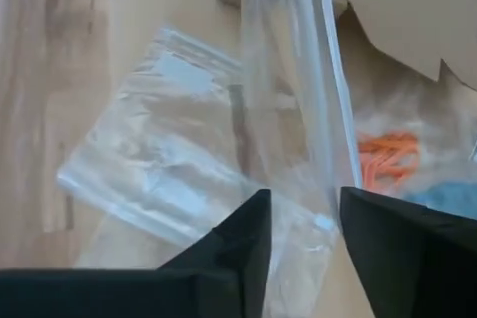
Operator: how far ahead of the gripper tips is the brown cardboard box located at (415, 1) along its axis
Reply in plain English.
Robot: To be level with the brown cardboard box located at (415, 1), the gripper must still advance 0.212m.
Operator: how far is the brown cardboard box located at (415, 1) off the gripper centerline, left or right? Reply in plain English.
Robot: Centering the tool tip on the brown cardboard box located at (415, 1) calls for a sideways translation of 0.111m to the right.
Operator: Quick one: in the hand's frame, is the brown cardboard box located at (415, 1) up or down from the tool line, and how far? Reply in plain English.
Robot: For the arm to point straight at the brown cardboard box located at (415, 1), its up/down shift in the tool frame is 0.074m up.
